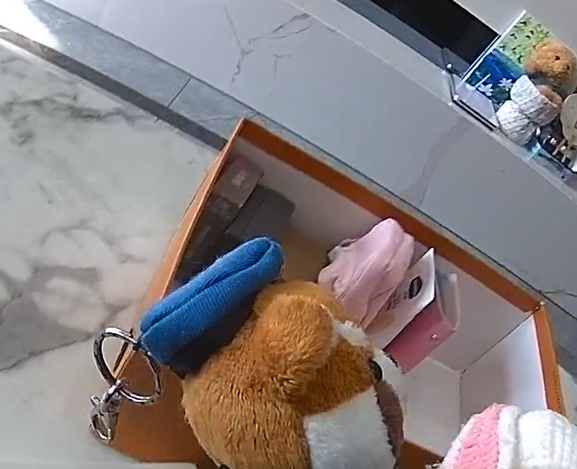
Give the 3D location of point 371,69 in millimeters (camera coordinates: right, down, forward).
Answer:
(202, -415, 1472)

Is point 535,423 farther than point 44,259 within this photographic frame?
No

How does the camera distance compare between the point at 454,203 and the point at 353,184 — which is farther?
the point at 454,203

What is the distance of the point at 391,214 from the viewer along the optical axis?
1.514 feet

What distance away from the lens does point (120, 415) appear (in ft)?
1.025

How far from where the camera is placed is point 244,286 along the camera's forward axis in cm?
13.5

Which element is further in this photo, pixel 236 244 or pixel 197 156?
pixel 197 156

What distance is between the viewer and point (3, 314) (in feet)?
1.176

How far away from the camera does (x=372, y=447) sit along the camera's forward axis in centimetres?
12.4

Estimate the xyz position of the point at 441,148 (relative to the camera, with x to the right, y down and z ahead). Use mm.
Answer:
(399, -234, 1563)

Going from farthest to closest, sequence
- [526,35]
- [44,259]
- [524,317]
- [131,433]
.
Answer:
[526,35] > [524,317] > [44,259] > [131,433]

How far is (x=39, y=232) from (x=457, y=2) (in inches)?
57.89

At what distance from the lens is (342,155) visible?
1621mm

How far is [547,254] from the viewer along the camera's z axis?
1682 millimetres

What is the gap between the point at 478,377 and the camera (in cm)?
52.4

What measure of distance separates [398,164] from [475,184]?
21.7 centimetres

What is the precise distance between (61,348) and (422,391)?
1.008 feet

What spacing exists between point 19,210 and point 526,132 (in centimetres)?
146.7

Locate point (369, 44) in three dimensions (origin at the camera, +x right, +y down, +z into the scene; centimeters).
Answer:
(20.0, -49.1, 149.6)

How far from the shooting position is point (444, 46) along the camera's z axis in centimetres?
167.7

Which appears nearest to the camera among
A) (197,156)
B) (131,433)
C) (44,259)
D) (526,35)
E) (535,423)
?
(535,423)

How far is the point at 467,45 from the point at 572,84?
0.321 metres

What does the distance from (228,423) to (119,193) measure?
0.397 m
